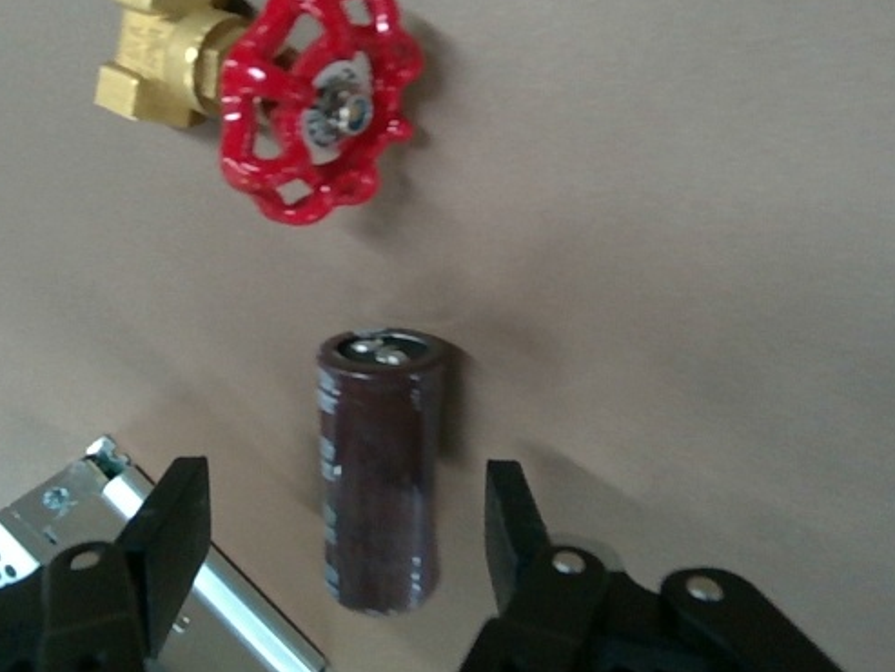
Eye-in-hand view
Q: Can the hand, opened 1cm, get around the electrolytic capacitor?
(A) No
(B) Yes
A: (A)
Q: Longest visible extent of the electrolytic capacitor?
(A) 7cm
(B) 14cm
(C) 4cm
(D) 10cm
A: (A)
